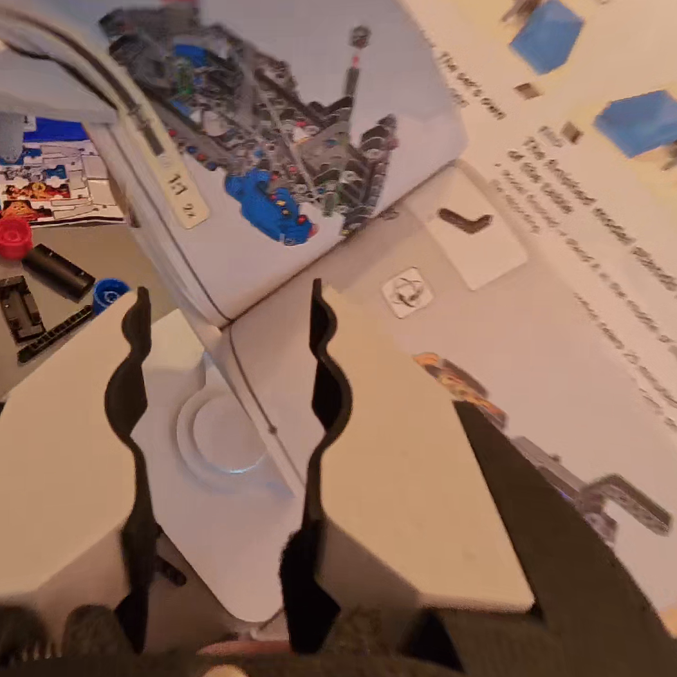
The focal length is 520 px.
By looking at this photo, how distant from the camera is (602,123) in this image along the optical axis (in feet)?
0.753

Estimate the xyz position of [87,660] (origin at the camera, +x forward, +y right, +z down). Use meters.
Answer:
(0.048, -0.026, 0.032)

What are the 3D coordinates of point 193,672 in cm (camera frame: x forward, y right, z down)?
(4.9, -1.5, 3.3)

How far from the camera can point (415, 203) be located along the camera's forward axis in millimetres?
224

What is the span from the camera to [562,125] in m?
0.232

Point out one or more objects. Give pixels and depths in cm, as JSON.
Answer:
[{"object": "sticker sheet", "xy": [35, 190], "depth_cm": 42.8}, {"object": "open instruction booklet", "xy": [282, 123], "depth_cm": 20.3}, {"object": "red hub", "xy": [12, 237], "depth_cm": 38.2}]

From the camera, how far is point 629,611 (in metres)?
0.070

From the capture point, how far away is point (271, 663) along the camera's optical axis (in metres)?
0.052

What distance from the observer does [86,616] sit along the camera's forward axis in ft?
0.176

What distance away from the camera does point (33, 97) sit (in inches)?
6.93

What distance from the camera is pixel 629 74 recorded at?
23.1 centimetres
